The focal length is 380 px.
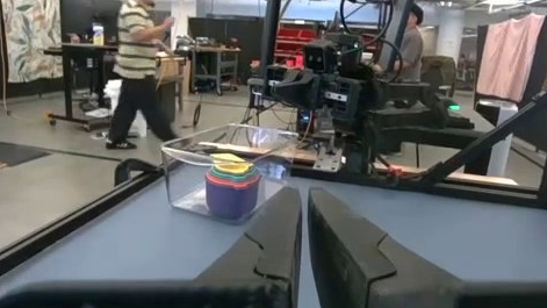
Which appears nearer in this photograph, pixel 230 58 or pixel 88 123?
pixel 88 123

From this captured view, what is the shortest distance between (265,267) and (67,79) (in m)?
4.92

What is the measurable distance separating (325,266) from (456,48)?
544.1 cm

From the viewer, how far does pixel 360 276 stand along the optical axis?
2.43 inches

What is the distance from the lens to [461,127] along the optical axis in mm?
1082

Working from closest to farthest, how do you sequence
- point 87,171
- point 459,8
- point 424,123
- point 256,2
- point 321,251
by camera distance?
point 321,251, point 424,123, point 87,171, point 459,8, point 256,2

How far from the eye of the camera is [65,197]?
100.84 inches

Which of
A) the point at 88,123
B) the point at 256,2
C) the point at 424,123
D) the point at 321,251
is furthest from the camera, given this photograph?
the point at 256,2

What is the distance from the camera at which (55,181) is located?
9.153 feet

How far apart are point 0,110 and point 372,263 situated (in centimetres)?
598.0

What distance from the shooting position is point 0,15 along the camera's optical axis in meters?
4.79

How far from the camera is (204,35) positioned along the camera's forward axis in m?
5.48

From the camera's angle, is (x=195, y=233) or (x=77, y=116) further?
(x=77, y=116)

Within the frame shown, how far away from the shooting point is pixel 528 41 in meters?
3.75

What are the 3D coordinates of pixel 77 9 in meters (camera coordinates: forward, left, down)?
(4.177, 2.242, -1.644)

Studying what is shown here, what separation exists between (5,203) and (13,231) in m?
0.44

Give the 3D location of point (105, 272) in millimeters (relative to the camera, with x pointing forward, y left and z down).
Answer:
(425, 190, 133)

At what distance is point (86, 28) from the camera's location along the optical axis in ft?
13.97

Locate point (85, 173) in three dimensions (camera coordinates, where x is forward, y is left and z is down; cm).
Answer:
(299.1, 150.4, 15.6)

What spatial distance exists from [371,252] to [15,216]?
8.876 feet

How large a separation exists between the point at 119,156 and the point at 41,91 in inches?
120.91

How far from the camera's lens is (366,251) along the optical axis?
0.224 ft

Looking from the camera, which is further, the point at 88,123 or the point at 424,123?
the point at 88,123
